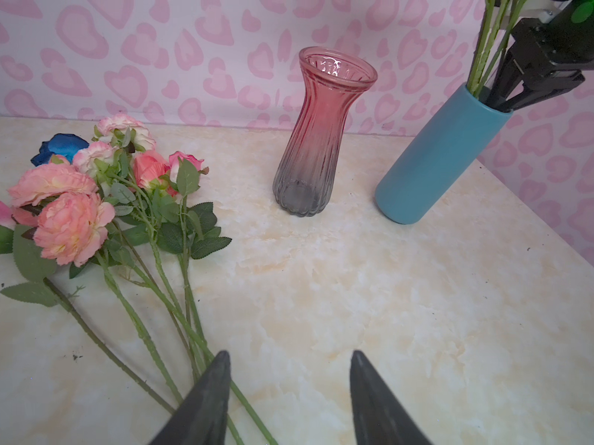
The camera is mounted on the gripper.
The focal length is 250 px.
**A curtain drawn sideways across the camera's view hides the pink rose at [71, 234] sooner than the blue vase. Was it drawn from the left or right?**
left

**Moving rightward in the image from the blue vase, is the gripper heading away from or toward the pink rose at [71, 234]?**
away from

**In pixel coordinates with the origin at the top-left and y increasing downward, which has the larger y value: the blue vase or the pink rose at [71, 234]?**
the pink rose

